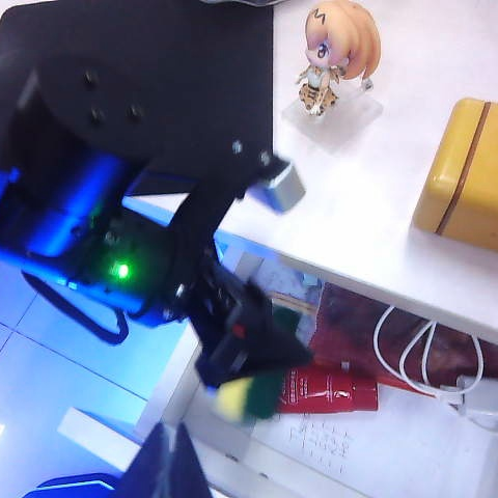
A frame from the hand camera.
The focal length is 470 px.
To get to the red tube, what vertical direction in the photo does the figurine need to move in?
Down.
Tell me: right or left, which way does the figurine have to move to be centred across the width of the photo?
Left.
